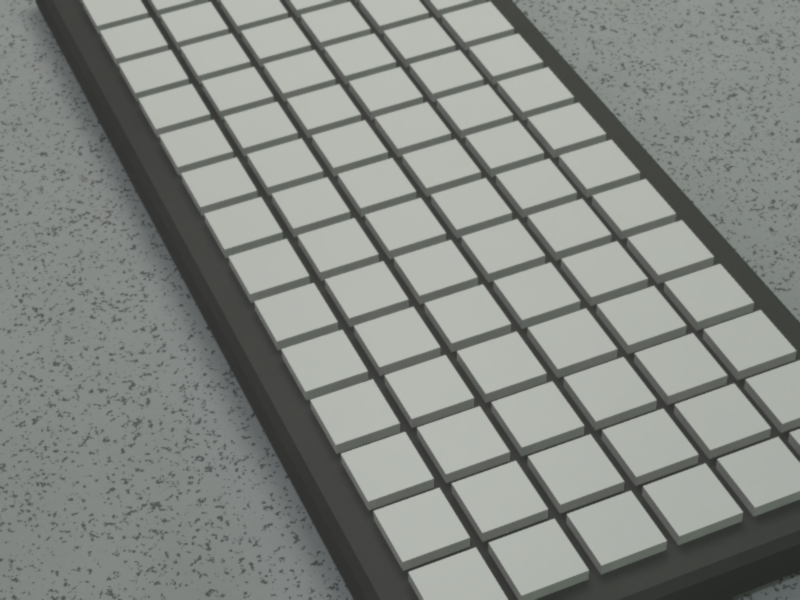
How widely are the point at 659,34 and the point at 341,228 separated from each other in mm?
146

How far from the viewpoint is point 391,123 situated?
0.509 metres

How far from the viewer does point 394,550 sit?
1.304ft

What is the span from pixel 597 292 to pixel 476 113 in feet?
0.264

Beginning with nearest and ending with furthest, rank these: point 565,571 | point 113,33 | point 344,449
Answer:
point 565,571 < point 344,449 < point 113,33

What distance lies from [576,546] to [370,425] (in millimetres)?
57

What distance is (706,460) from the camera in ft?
1.366

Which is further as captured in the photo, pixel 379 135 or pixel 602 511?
pixel 379 135

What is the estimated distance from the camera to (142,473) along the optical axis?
0.438 meters

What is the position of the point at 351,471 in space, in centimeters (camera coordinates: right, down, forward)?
(-1.1, 3.9, 41.4)

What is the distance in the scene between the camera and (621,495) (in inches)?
15.97

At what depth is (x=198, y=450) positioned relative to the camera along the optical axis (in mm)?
443

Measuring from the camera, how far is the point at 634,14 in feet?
1.886

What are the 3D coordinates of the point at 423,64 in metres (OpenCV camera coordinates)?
(0.007, -0.068, 0.530)

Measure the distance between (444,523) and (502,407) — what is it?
0.038m

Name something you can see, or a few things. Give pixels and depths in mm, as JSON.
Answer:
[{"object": "keyboard", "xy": [457, 296], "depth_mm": 456}]

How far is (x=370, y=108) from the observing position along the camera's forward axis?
51.5cm
